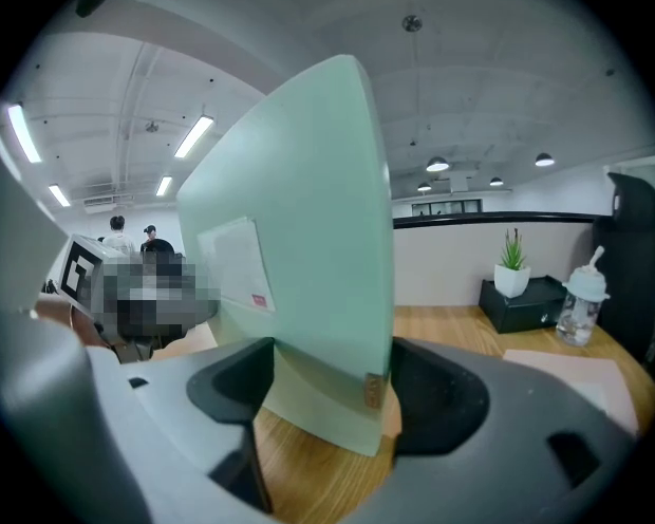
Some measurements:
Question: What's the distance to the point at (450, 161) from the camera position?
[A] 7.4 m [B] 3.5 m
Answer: [B]

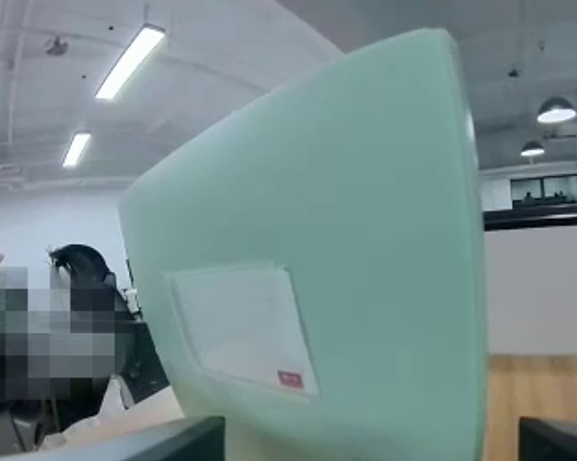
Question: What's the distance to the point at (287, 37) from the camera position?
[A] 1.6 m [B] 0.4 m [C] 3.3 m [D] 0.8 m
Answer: [C]

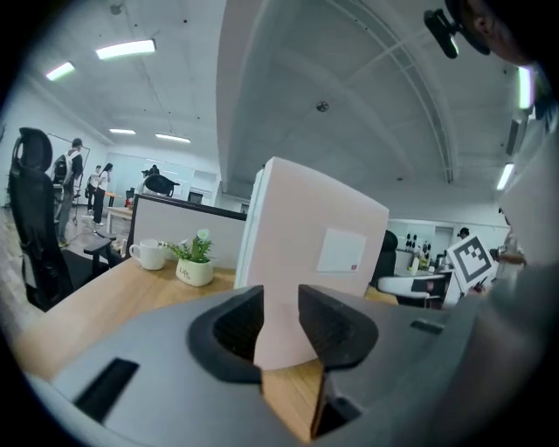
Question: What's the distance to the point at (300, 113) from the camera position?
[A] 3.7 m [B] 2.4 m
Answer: [B]

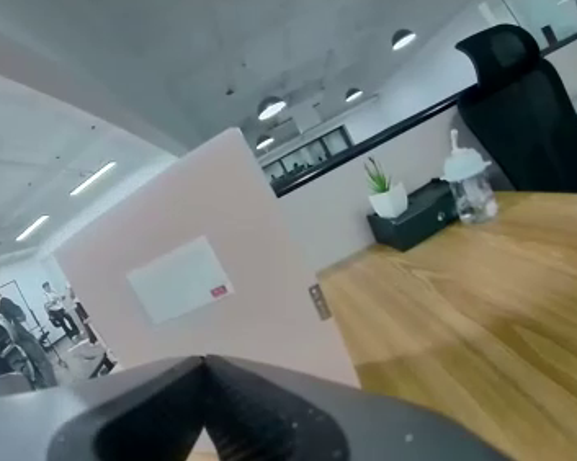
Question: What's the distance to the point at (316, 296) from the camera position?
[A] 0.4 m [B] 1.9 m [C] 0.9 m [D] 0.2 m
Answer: [D]

